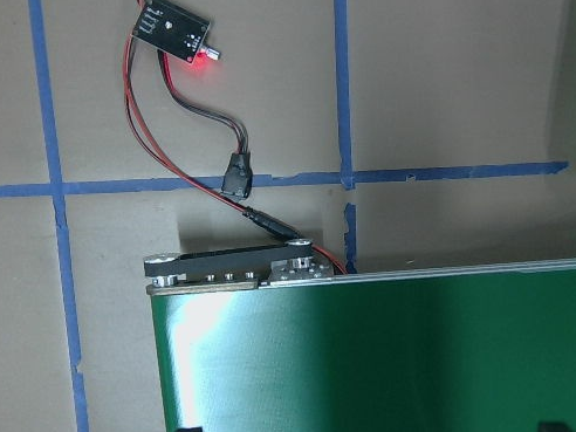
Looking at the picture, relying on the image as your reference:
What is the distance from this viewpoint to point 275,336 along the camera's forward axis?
15.48 inches

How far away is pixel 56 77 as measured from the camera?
1.481 feet

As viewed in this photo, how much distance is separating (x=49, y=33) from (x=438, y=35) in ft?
1.010

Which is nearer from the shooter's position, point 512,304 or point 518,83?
point 512,304

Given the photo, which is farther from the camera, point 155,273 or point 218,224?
point 218,224

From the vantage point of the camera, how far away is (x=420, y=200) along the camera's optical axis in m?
0.450

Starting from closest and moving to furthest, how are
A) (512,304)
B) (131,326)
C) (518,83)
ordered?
(512,304)
(518,83)
(131,326)

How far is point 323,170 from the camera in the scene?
0.451 m

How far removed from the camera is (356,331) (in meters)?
0.390

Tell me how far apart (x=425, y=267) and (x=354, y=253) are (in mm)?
63

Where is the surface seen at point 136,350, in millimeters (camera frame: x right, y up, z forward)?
(-131, -116, 473)

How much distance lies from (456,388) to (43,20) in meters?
0.427

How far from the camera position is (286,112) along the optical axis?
44.7 centimetres

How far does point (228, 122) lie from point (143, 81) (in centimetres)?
7.5

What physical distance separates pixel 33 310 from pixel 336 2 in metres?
0.358

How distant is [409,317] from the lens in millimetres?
388

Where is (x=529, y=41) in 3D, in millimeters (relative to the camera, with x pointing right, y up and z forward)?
(195, 141, 434)

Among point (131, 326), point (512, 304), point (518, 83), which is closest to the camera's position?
point (512, 304)

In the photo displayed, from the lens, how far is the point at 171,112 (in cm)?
45.0

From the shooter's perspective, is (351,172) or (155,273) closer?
(155,273)

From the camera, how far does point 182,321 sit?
1.295 feet

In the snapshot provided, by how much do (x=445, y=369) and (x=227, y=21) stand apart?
0.317m

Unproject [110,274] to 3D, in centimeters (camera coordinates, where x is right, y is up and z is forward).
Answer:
(-14.9, -5.0, 46.7)
